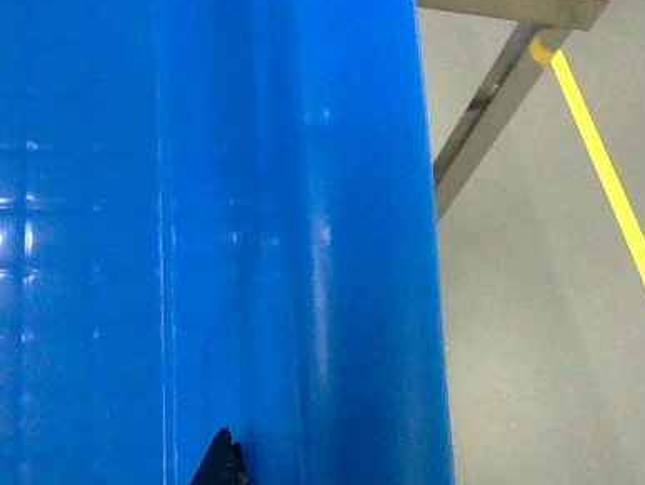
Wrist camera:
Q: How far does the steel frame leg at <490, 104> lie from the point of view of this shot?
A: The camera is 77.0 centimeters from the steel frame leg at <490, 104>.
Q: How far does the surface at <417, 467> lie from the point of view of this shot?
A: The camera is 6.6 centimeters from the surface at <417, 467>.
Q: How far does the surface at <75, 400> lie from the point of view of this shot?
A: The camera is 20.0 centimeters from the surface at <75, 400>.
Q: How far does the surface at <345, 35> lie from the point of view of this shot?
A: The camera is 7.4 centimeters from the surface at <345, 35>.
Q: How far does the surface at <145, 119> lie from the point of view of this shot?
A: The camera is 23.2 centimeters from the surface at <145, 119>.
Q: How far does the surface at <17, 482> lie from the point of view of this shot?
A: The camera is 18.8 centimeters from the surface at <17, 482>.
